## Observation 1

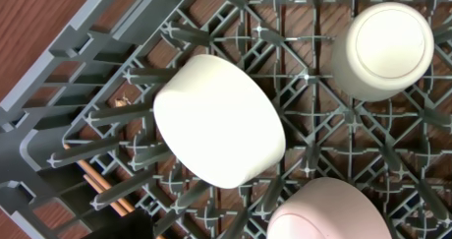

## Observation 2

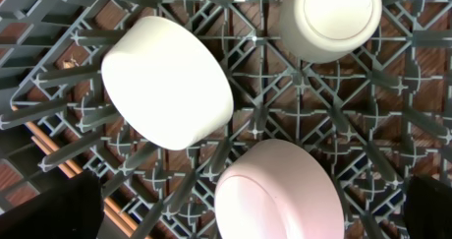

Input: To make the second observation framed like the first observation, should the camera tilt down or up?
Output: up
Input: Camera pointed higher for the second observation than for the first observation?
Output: no
